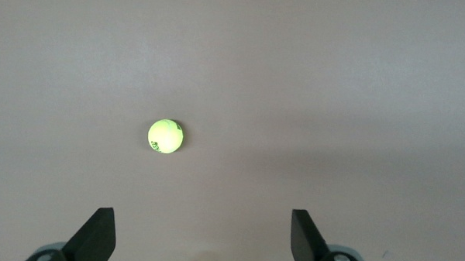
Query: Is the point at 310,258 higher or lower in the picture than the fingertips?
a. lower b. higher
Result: a
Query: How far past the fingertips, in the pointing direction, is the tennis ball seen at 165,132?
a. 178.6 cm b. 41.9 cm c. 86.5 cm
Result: b
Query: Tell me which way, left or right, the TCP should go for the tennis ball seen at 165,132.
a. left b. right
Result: a
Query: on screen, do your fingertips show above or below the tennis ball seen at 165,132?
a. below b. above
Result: a
